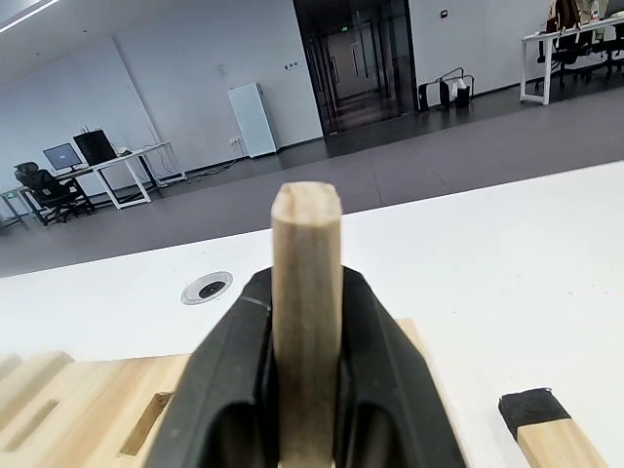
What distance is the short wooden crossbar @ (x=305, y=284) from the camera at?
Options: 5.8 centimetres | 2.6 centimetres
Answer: 5.8 centimetres
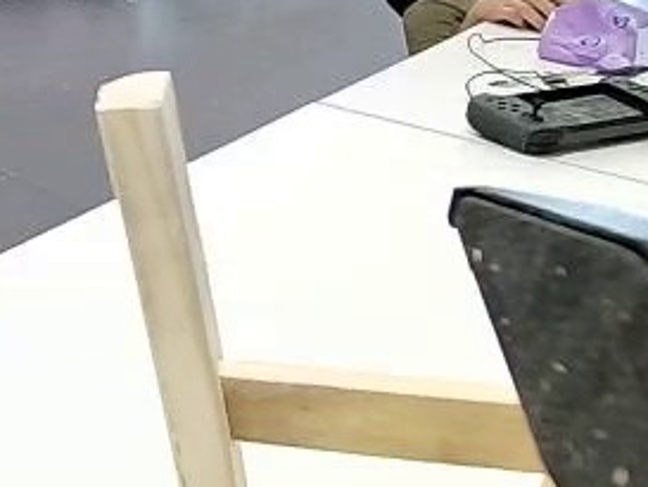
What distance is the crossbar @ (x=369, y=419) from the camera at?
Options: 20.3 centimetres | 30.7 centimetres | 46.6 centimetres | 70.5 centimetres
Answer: 20.3 centimetres
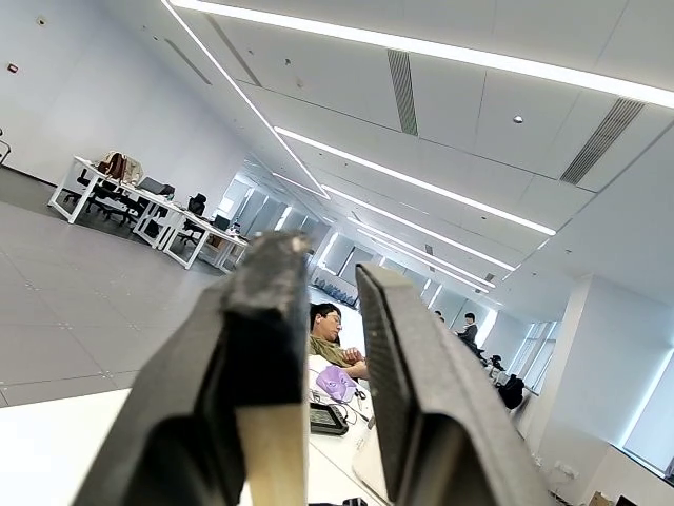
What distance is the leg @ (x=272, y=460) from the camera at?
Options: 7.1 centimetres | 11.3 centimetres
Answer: 7.1 centimetres
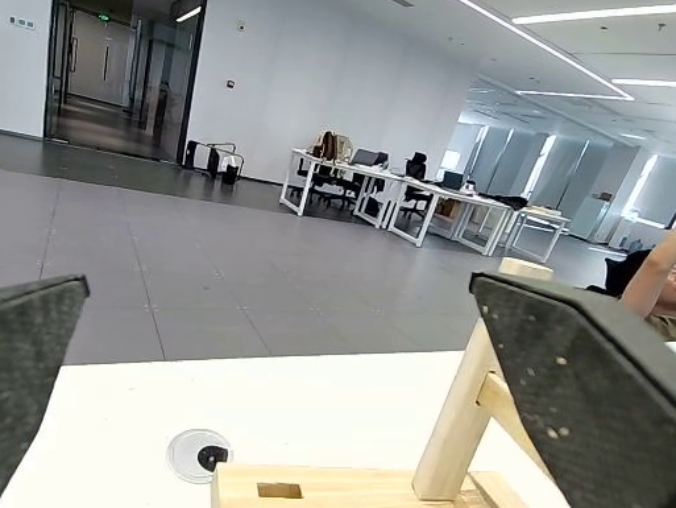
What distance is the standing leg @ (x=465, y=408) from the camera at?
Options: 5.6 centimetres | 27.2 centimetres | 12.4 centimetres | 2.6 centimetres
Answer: 27.2 centimetres
